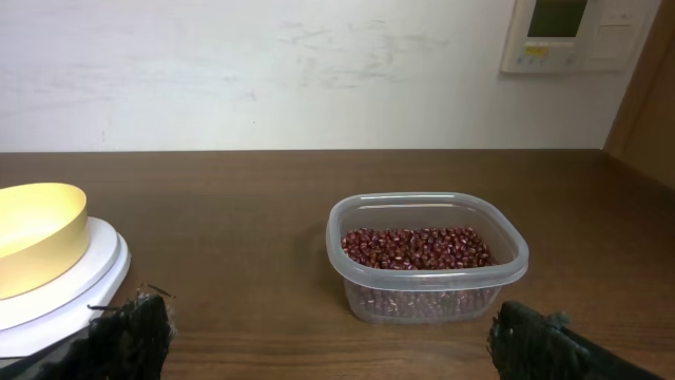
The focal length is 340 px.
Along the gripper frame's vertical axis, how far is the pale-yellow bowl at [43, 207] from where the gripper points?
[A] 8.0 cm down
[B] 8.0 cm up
A
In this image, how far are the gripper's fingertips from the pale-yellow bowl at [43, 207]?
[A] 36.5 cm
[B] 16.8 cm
A
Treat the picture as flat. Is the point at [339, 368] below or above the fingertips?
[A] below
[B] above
A
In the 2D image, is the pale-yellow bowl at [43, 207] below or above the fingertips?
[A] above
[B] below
A
